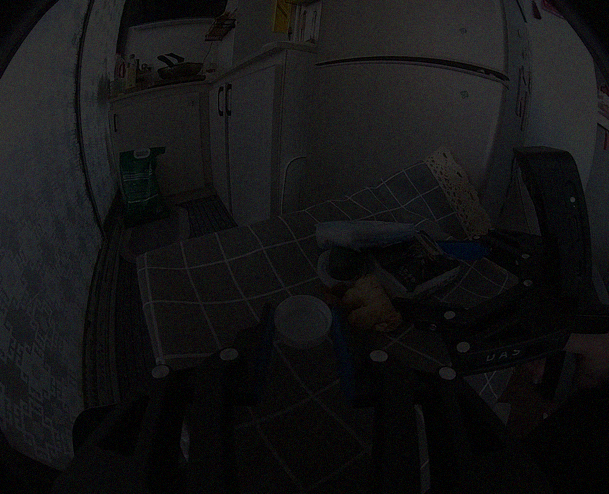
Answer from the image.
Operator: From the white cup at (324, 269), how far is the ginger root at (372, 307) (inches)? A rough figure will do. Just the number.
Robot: 2
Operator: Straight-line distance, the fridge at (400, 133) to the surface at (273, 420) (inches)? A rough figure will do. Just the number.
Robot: 14
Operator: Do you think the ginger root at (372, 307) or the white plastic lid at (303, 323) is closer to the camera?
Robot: white plastic lid
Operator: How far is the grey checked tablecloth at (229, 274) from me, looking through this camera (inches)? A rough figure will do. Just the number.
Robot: 7
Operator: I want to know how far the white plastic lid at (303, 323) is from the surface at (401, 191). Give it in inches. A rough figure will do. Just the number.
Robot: 9
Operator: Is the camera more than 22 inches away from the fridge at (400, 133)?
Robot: No
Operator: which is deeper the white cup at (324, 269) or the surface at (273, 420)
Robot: white cup at (324, 269)
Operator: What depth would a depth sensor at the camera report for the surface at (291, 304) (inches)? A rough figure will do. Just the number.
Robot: 5
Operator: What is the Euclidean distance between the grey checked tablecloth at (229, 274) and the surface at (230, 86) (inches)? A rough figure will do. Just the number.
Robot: 33
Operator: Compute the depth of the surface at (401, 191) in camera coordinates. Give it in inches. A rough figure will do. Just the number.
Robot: 11
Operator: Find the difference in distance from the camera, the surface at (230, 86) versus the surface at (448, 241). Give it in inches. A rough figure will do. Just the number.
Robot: 19
